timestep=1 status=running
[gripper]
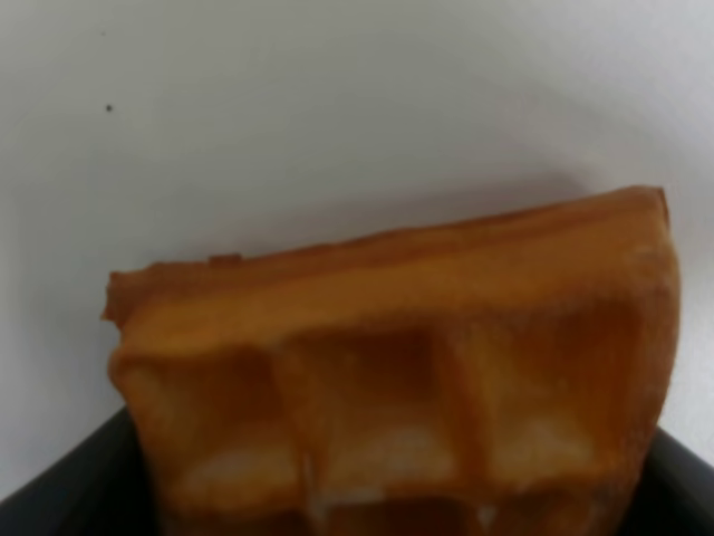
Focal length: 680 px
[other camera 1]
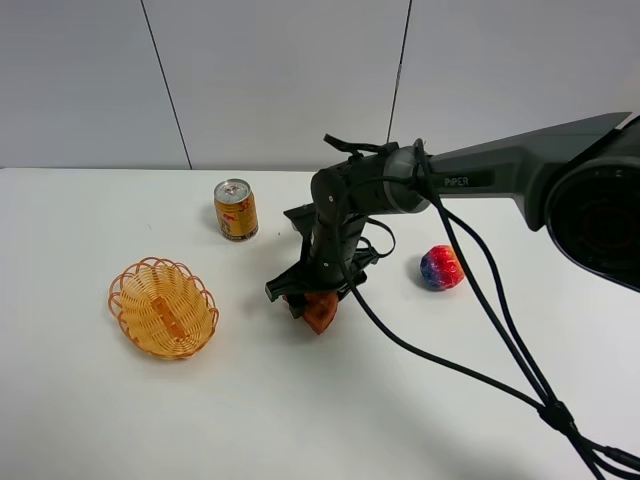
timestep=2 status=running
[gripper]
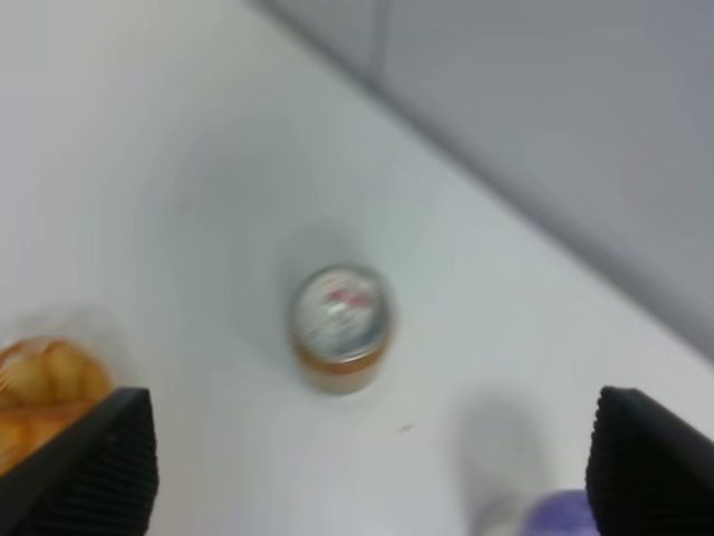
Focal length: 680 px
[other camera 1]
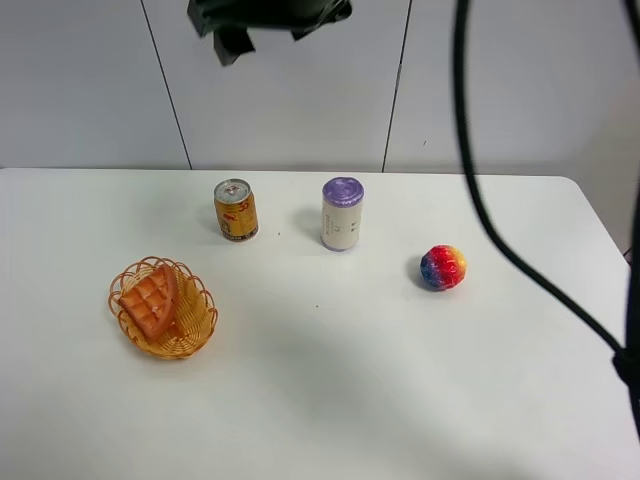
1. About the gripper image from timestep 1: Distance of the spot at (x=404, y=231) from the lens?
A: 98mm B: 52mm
A
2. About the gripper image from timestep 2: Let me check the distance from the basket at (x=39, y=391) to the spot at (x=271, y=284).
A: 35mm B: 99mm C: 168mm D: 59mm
C
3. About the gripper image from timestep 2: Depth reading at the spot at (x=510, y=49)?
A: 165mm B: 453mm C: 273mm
B
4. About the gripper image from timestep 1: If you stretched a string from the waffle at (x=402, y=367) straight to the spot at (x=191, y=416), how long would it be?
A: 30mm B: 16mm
A
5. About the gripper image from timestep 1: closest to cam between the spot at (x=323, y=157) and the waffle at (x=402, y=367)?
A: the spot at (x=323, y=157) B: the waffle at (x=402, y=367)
B
